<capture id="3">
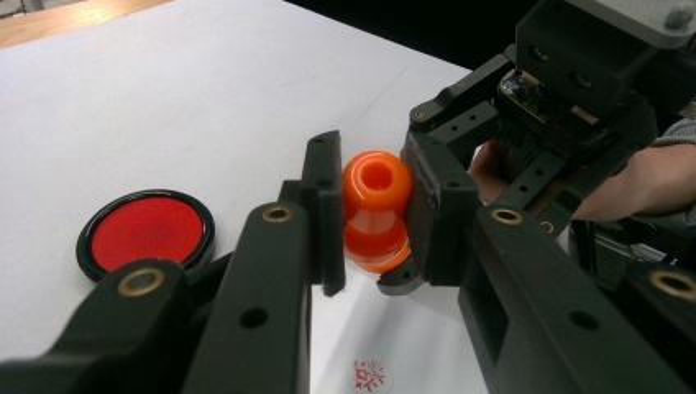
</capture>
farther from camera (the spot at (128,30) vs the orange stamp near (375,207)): The spot at (128,30)
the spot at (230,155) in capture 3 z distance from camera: 27 centimeters
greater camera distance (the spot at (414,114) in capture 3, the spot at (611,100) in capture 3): The spot at (414,114) in capture 3
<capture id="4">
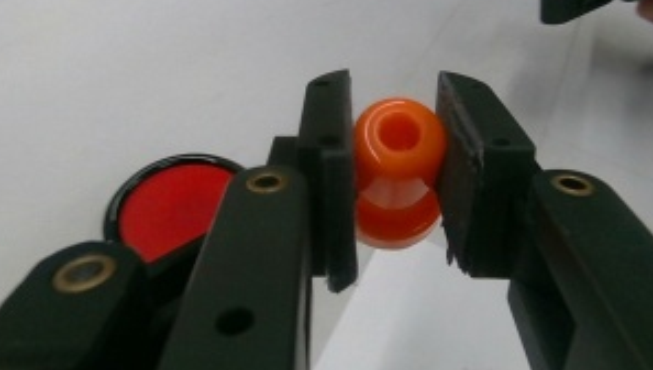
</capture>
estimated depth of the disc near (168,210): 21 centimeters
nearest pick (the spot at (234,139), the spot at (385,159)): The spot at (385,159)
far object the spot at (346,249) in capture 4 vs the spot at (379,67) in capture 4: The spot at (379,67) in capture 4
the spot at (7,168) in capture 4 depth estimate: 23 centimeters
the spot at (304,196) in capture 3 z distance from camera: 8 centimeters
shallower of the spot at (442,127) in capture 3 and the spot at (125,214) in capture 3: The spot at (442,127) in capture 3
